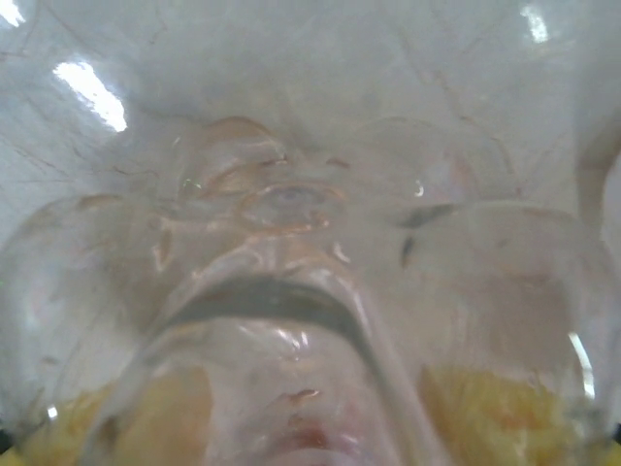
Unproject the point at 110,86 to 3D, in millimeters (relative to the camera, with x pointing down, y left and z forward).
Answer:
(-25, 34, 65)

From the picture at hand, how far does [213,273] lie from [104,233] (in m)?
0.03

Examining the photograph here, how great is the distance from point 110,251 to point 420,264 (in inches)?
2.97

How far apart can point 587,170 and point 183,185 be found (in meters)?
0.09

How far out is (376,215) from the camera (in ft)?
0.30

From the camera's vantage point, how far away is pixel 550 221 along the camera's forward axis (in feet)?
0.32

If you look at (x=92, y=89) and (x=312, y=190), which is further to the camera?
(x=312, y=190)

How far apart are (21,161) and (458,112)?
8.4cm

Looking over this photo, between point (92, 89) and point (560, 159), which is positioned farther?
point (560, 159)

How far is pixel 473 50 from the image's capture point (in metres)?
0.07

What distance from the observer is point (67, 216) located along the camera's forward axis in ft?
0.26

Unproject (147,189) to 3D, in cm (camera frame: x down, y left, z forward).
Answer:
(-0.9, 3.3, 7.9)

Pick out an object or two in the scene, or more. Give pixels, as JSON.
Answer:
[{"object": "clear bottle", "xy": [291, 213]}]

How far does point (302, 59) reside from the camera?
0.07 meters

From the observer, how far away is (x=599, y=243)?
106 millimetres

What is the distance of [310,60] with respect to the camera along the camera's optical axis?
6.7 centimetres

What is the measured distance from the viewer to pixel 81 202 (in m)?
0.08
